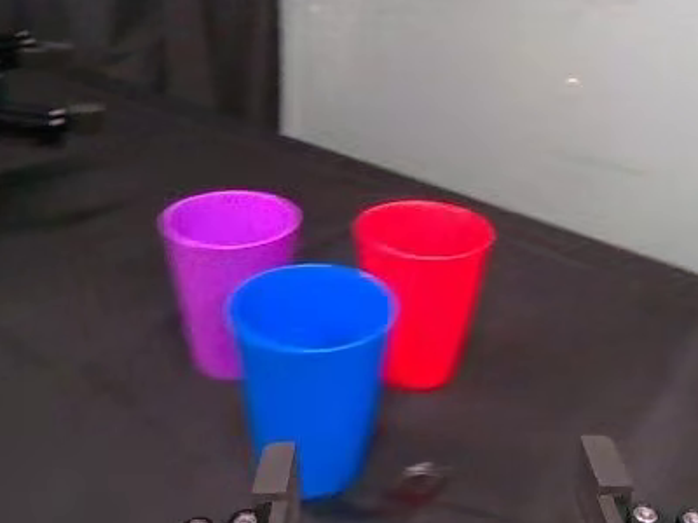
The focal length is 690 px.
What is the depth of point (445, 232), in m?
0.361
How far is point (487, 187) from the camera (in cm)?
91.3
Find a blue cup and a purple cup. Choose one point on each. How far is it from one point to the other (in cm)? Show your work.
Blue cup: at (311, 323), depth ≈ 30.3 cm
Purple cup: at (206, 253), depth ≈ 30.3 cm
Gap in the image plane ≈ 5.6 cm
Depth gap = 30.3 - 30.3 = 0.0 cm
Distance = √(gap in the image plane² + depth gap²) = √(5.6² + 0.0²) = 5.6 cm
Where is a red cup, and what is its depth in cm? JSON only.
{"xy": [447, 232], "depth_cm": 36.1}
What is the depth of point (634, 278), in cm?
47.0
